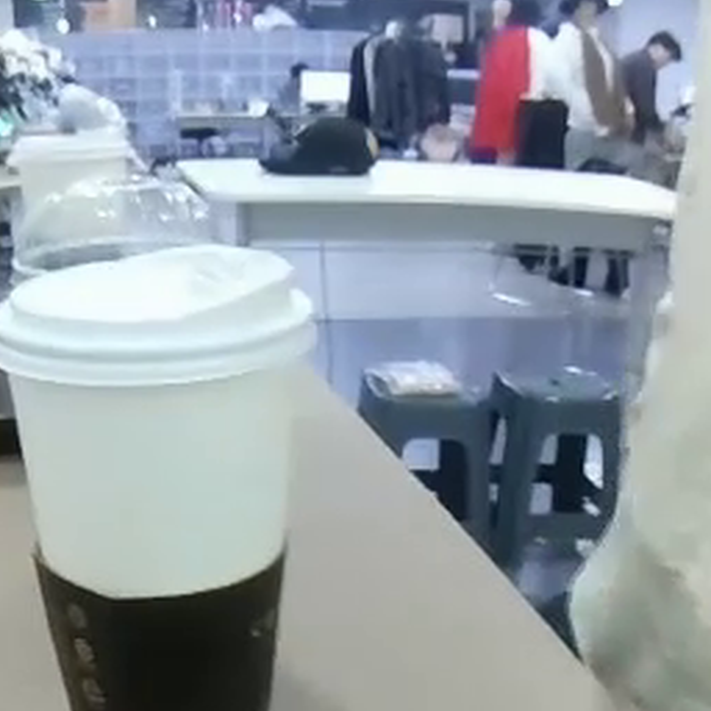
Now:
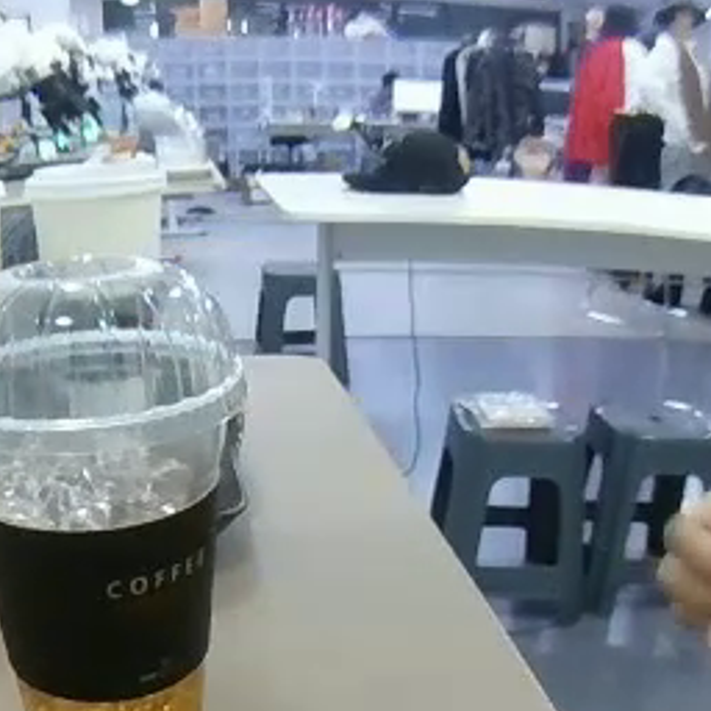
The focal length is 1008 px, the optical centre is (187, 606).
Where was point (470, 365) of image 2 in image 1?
[381, 341]
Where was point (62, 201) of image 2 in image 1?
[43, 164]
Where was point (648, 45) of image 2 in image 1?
[552, 33]
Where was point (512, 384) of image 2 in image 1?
[420, 355]
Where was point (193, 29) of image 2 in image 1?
[102, 23]
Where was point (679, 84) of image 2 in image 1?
[582, 70]
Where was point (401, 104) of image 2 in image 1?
[309, 94]
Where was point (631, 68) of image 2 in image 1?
[537, 55]
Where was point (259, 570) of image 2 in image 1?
hidden
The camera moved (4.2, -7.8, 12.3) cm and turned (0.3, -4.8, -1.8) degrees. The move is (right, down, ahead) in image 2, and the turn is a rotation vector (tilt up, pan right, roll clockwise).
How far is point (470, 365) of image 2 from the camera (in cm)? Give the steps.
Same point in image 1: (381, 341)
Lens distortion: too large to triangulate
Estimated depth: about 365.9 cm
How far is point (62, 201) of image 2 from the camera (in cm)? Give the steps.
Same point in image 1: (43, 164)
Lens distortion: too large to triangulate
Estimated depth: about 56.2 cm
